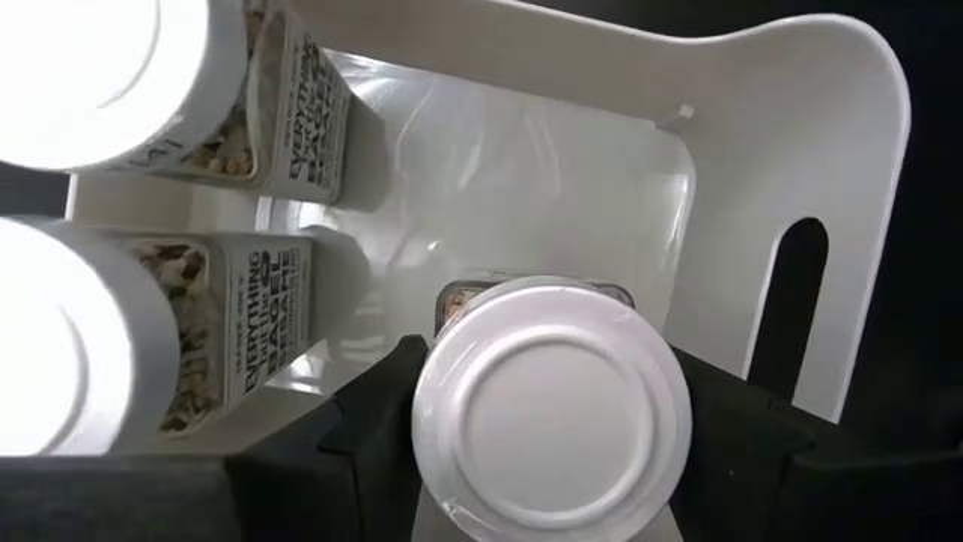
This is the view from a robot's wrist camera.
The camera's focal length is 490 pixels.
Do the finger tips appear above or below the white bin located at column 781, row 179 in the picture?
below
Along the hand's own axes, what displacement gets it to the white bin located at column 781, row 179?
right: 7.4 cm; up: 3.4 cm; forward: 4.3 cm
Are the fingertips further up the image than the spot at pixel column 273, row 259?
no
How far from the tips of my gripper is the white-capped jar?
roughly 3.5 cm
